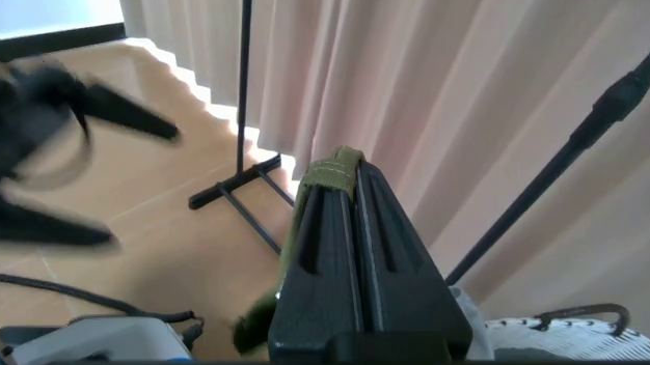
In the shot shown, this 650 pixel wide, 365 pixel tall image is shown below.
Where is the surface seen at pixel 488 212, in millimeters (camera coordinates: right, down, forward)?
(403, 73, 833)

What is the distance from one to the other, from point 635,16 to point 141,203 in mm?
1230

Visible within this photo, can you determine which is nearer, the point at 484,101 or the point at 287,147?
the point at 484,101

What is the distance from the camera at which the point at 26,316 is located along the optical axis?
798mm

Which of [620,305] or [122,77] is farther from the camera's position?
[122,77]

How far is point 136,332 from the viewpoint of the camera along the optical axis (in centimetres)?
61.2

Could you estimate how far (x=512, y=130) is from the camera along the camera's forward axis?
693 millimetres

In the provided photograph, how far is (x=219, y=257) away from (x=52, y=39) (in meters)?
1.450

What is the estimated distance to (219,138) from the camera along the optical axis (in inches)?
51.31

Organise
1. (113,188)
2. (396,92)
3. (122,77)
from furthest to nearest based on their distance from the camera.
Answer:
(122,77) → (113,188) → (396,92)

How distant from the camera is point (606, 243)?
2.279 feet

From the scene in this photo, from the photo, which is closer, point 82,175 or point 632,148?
point 632,148

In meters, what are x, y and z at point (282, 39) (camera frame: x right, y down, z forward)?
(-0.114, -0.388, 0.916)

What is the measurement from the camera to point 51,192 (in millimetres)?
1063

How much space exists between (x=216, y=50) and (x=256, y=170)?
1.479 ft

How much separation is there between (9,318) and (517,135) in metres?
1.226

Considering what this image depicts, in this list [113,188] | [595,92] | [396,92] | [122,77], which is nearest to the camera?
[595,92]

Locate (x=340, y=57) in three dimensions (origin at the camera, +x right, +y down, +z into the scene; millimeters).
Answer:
(37, -308, 833)

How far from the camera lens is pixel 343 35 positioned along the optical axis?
78.8 centimetres

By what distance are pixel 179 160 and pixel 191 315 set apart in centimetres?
58.4

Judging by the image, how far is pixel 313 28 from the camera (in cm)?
86.3

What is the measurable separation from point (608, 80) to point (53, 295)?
4.143ft

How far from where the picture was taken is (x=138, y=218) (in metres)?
1.037
